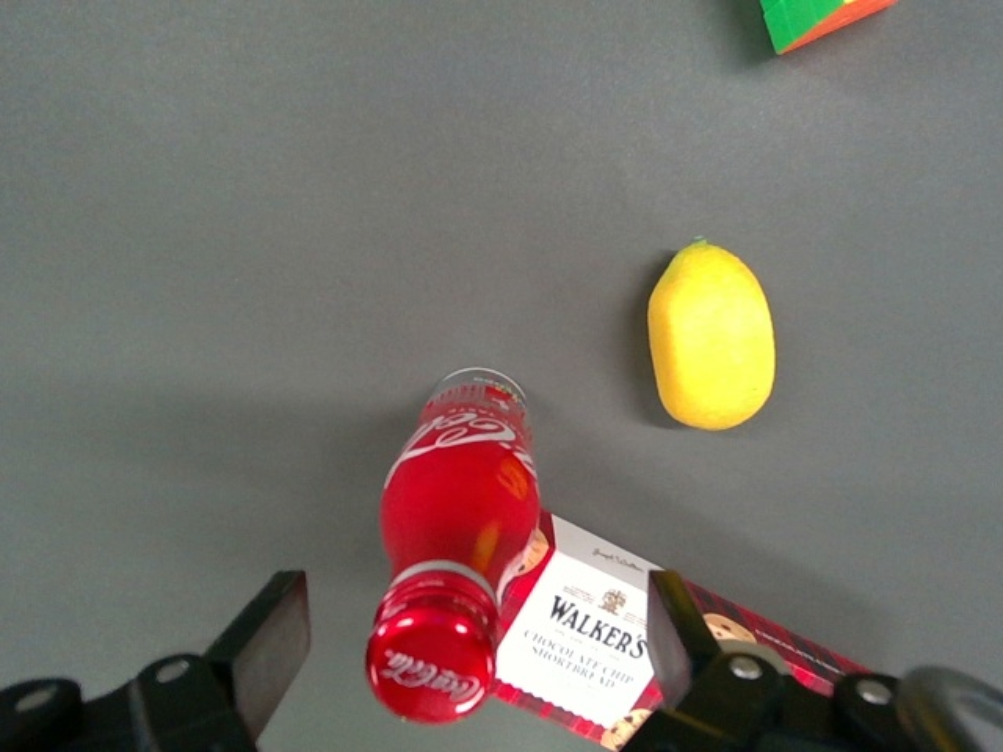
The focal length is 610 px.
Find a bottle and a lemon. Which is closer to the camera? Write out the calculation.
Bottle: at (461, 494), depth ≈ 17.1 cm
Lemon: at (709, 312), depth ≈ 24.9 cm
Compare the depths: 17.1 < 24.9
Closer to the camera: bottle
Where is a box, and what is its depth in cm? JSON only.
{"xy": [575, 669], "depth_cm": 28.9}
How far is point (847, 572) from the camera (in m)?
0.326
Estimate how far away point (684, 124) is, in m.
0.277
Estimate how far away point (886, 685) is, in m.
0.090
